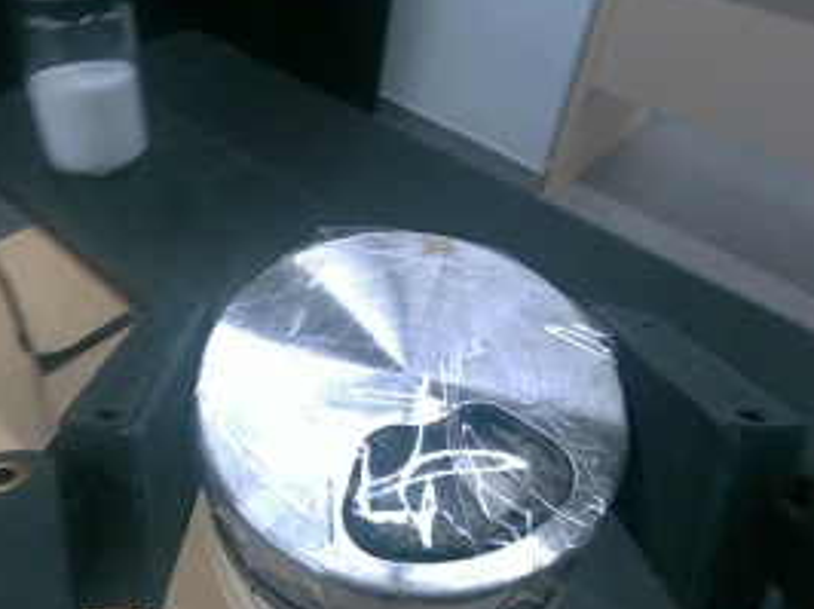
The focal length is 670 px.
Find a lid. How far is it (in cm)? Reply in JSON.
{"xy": [411, 402], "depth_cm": 8.5}
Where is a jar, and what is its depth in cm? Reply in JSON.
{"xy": [78, 32], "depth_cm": 39.0}
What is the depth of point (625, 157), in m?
2.037
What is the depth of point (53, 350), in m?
0.620
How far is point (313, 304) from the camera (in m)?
0.095
